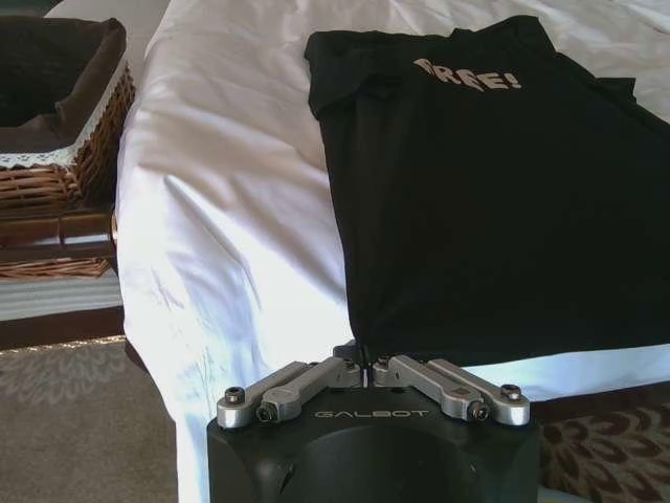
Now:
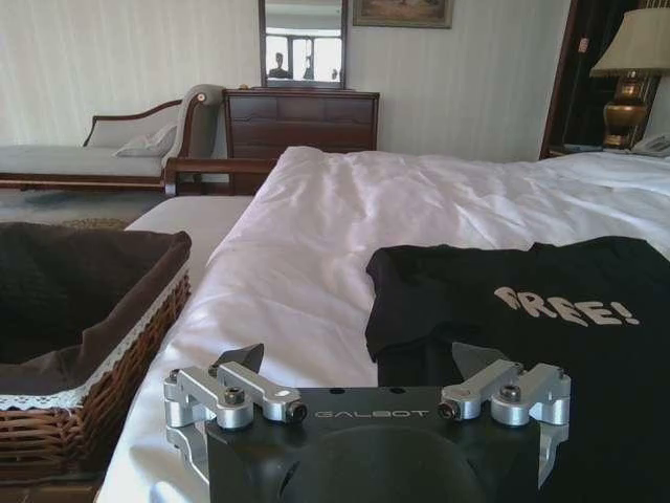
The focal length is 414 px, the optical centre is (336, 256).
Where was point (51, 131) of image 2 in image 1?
out of view
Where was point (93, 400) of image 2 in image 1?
[82, 163]
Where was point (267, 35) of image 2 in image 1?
out of view
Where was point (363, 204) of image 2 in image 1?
out of view
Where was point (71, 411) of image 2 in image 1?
[68, 168]
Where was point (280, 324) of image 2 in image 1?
[229, 96]
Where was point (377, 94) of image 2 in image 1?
out of view
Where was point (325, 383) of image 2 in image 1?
[273, 136]
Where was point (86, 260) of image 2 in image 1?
[14, 53]
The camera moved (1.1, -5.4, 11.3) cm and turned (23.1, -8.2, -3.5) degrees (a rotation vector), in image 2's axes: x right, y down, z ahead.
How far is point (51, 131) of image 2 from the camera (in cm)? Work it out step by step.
Same point in image 1: out of view, so can't triangulate
Depth: about 342.7 cm
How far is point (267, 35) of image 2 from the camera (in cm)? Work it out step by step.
Same point in image 1: out of view, so can't triangulate
Depth: about 322.5 cm
